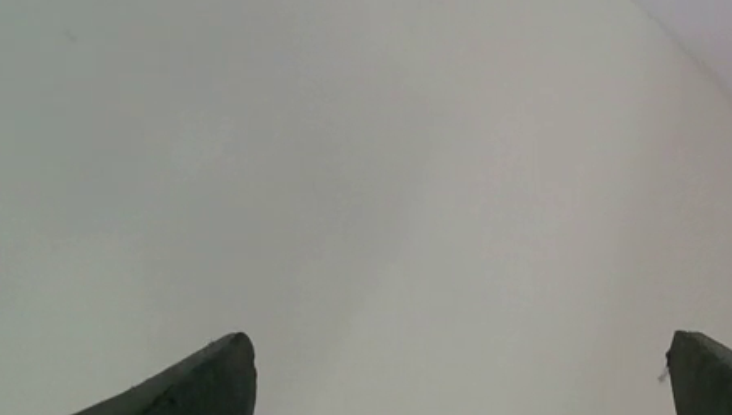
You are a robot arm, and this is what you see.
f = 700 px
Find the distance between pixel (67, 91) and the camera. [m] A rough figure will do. Pixel (67, 91) lies at roughly 0.35 metres from the camera.
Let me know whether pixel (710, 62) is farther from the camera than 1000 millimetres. No
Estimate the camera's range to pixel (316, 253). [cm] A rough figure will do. Along the camera's viewing axis, pixel (316, 253) is 38 centimetres out.
